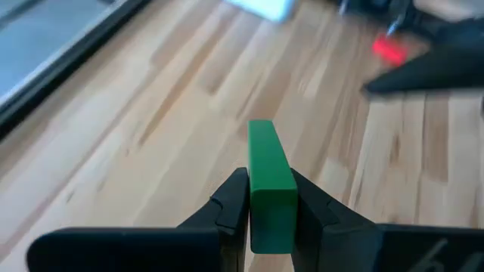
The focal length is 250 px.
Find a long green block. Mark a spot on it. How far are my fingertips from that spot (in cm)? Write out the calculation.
Where the fingertips would meet: pixel (266, 181), depth: about 11.0 cm
Long green block: pixel (269, 181), depth: about 8.2 cm
Ahead = object depth - fingertip depth = 8.2 - 11.0 = -2.8 cm
Right of the fingertips: about -0.2 cm
Down from the fingertips: about -0.5 cm
Distance = sqrt(ahead^2 + right^2 + down^2) = sqrt((-2.8)^2 + (-0.2)^2 + (-0.5)^2) = 2.9 cm
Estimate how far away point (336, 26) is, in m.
0.47
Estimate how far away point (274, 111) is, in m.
0.36
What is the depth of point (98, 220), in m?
0.26
